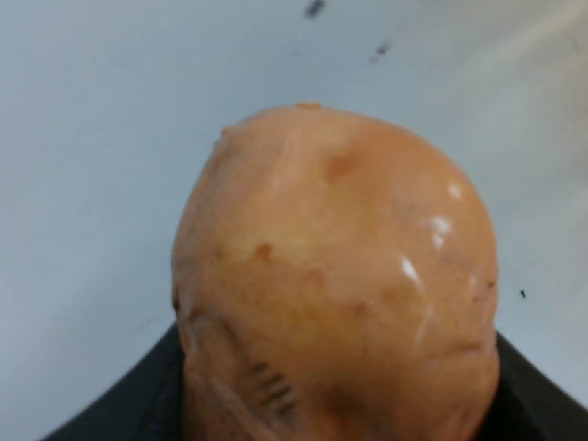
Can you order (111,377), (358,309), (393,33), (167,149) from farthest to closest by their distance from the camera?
(111,377)
(167,149)
(393,33)
(358,309)

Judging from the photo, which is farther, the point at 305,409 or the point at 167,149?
the point at 167,149

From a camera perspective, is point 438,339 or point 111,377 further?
point 111,377

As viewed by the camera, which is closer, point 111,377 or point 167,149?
point 167,149

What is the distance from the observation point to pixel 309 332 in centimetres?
7.3

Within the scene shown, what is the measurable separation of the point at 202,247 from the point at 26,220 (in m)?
0.111

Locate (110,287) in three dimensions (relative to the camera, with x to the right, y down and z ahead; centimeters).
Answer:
(-5.6, 2.1, 17.3)

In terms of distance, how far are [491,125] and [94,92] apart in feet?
0.333

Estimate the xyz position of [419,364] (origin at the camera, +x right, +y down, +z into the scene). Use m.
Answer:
(0.017, 0.020, 0.074)

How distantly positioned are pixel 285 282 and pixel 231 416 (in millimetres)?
22

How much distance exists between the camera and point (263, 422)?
0.077 meters

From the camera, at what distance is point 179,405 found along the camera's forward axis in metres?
0.092

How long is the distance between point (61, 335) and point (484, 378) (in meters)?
0.147

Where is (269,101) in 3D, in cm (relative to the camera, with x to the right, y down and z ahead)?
(-0.6, -3.0, 13.9)

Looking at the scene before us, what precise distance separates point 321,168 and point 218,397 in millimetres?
36

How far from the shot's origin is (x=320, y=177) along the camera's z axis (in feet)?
0.254

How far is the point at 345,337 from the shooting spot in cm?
7.3

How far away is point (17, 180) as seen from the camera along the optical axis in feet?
0.540

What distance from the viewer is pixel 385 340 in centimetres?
7.3

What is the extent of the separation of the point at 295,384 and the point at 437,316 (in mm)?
21

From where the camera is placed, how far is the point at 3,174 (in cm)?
16.5

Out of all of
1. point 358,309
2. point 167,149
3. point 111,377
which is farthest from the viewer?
point 111,377

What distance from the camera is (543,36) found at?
4.75 inches
